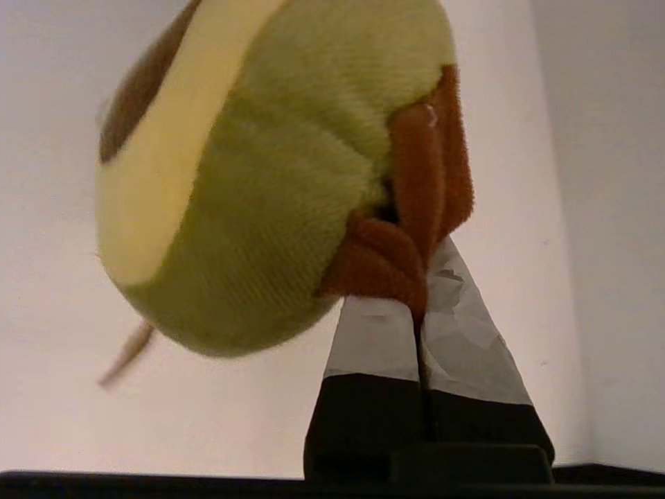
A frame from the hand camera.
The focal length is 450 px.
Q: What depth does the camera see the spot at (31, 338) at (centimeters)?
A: Estimated at 23.1 centimetres.
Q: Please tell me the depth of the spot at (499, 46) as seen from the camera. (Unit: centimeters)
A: Looks like 43.1 centimetres.
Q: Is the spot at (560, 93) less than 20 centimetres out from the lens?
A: No.
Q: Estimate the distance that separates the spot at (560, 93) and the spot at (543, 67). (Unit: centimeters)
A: About 3.8 centimetres.
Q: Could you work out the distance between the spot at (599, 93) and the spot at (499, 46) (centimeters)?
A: Around 10.7 centimetres, point to point.
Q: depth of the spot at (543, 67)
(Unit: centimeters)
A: 43.9 centimetres.
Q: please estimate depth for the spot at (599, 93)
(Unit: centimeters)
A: It's 38.3 centimetres away.
